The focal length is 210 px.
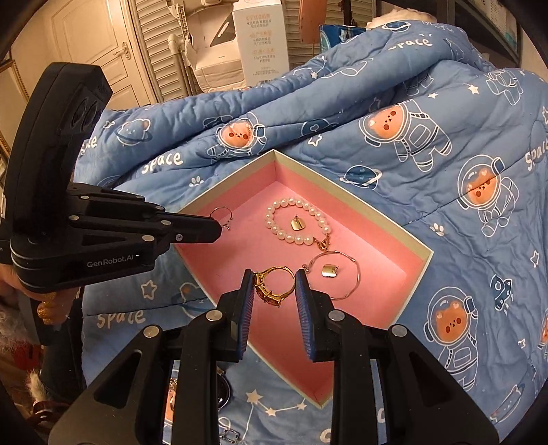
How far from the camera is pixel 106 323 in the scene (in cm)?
15.7

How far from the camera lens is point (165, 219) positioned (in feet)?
0.427

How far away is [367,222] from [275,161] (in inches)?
4.98

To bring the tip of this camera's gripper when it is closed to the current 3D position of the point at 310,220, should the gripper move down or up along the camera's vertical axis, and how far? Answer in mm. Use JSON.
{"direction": "up", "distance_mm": 37}

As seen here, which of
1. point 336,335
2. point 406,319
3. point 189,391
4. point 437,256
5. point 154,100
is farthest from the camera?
point 154,100

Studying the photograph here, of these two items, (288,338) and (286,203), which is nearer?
(288,338)

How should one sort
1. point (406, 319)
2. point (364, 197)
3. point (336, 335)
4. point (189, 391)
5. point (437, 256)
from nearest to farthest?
point (189, 391)
point (336, 335)
point (406, 319)
point (437, 256)
point (364, 197)

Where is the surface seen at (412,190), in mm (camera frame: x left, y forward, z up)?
(-171, 218, 37)

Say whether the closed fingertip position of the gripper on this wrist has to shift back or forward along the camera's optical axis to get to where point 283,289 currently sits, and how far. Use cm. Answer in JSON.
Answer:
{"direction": "forward", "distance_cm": 5.6}

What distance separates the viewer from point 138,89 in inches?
53.40

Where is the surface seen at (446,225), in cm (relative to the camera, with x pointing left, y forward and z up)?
(-21.0, 19.3, -0.5)

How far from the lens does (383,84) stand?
200 mm

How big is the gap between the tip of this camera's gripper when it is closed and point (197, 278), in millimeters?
61

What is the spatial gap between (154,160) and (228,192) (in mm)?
150

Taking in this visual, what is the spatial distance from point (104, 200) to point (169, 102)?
0.215 metres

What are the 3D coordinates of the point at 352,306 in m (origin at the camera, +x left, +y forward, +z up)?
(-0.070, 0.168, -0.076)

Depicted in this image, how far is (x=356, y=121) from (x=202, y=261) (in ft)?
0.803

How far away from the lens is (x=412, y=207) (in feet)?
0.724

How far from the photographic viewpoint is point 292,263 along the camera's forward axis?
7.85 inches

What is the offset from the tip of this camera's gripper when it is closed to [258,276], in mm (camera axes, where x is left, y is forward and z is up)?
(15, 64, -16)

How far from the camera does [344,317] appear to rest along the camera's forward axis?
75 mm

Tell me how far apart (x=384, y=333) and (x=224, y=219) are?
20.3cm

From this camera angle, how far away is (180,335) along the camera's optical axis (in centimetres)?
6.6

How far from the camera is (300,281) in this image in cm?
10.7

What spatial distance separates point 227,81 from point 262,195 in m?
0.989

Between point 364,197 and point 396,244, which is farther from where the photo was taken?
point 364,197

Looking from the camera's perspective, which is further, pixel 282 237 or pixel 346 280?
pixel 282 237
